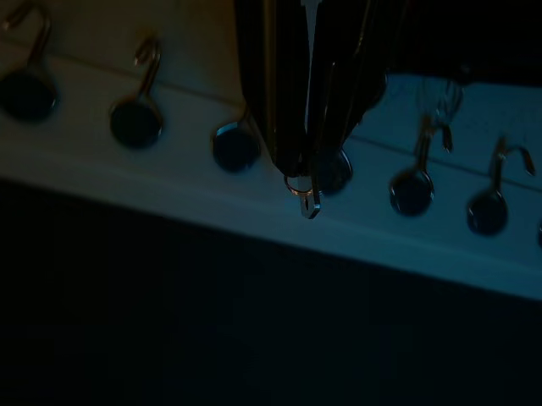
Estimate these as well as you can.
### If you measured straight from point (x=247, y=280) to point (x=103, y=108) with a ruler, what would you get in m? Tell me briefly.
Looks like 0.093 m.

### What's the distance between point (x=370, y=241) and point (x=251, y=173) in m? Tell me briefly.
approx 0.063 m

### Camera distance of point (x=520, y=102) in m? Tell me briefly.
Looks like 0.146 m.

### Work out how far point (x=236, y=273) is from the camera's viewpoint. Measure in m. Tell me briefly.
It's about 0.153 m away.

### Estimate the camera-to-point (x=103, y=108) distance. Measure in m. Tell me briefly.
Somewhere near 0.129 m.

